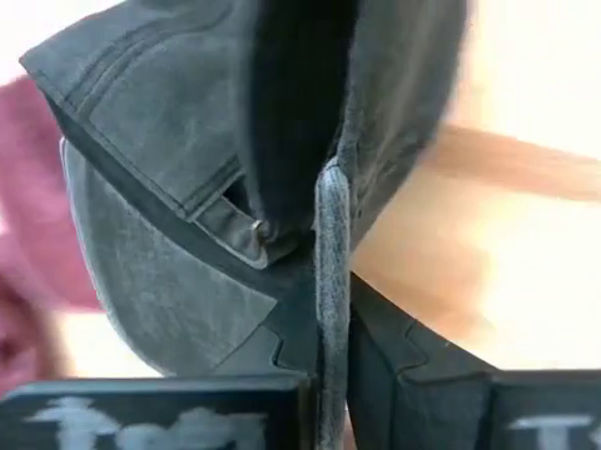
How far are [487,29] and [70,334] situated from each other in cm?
41.6

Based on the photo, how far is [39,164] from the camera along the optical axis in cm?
26.9

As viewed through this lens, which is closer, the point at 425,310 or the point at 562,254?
the point at 562,254

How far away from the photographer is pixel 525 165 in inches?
5.88

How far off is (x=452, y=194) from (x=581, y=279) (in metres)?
0.05

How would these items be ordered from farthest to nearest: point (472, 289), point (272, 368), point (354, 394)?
point (472, 289), point (354, 394), point (272, 368)

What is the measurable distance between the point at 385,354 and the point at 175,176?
0.10 m

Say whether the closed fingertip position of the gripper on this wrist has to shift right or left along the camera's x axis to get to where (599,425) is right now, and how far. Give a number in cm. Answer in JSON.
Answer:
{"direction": "right", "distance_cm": 1.7}

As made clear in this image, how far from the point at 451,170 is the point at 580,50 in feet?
0.19

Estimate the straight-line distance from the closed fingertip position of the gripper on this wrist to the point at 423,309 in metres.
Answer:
0.09

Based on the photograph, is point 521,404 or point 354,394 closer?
point 521,404

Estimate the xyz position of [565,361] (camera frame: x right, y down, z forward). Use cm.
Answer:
(9.9, 5.1, 15.2)

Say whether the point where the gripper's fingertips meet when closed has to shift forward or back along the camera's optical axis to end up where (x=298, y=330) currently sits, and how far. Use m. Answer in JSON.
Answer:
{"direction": "back", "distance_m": 0.037}

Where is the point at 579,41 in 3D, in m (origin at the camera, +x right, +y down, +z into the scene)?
(0.092, -0.061, 0.135)

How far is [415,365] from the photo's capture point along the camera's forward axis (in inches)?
2.38

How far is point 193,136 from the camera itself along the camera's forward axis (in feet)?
0.47

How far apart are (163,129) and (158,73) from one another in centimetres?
2.1

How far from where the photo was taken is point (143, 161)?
0.14 metres

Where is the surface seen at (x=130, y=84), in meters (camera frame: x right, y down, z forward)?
(-0.061, -0.051, 0.145)

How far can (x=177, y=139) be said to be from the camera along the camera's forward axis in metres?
0.14

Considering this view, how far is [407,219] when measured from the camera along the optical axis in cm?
17.9

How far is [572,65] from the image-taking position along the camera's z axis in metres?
0.14

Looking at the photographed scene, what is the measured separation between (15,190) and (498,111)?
11.51 inches

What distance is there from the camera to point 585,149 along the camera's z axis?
0.14m

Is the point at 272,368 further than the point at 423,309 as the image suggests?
No

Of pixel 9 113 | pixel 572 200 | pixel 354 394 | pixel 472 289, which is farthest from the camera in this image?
pixel 9 113

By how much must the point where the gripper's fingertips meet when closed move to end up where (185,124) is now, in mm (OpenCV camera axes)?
(-50, -54, 34)
